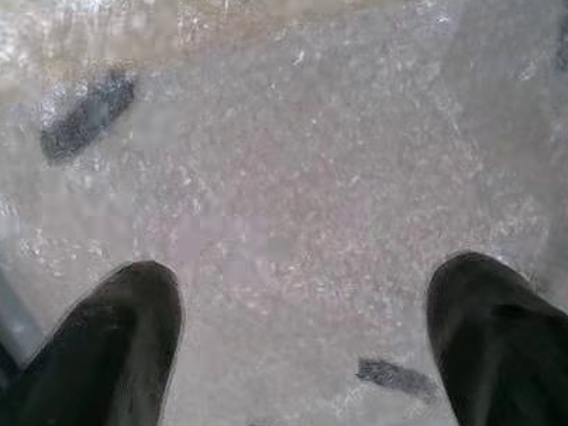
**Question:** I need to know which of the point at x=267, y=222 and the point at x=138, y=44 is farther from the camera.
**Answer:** the point at x=267, y=222

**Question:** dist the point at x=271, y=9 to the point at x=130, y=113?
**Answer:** 8.0 cm

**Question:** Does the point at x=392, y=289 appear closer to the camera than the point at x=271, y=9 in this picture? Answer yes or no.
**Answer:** no

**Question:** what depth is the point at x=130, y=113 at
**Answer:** 26.9 cm

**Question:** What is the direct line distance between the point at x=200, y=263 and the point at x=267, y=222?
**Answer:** 4.3 cm

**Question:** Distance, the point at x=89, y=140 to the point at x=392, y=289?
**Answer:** 18.4 cm

